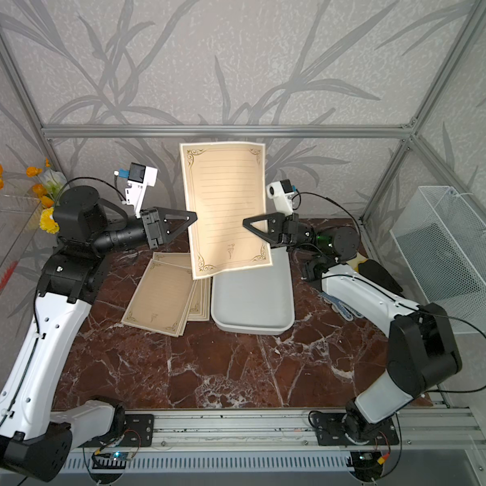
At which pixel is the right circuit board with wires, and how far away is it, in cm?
(367, 466), 72.6 cm
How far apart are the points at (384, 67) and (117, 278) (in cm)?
104.9
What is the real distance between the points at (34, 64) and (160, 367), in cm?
91.7
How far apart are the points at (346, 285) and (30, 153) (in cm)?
98.2
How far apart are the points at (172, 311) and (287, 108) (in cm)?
73.7
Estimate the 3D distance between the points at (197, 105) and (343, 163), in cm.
56.9
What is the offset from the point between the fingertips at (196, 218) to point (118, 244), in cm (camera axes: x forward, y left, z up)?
-5.1, 12.8, -4.6
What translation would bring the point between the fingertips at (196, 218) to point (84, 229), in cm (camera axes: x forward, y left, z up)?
-11.3, 16.0, -2.5
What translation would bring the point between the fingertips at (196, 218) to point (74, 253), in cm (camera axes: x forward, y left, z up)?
-7.3, 19.2, -6.2
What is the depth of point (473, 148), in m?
0.772
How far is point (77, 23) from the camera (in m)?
0.755
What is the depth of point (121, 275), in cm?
105.5
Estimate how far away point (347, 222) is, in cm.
122.7
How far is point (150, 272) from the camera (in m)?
1.064
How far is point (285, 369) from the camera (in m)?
0.851
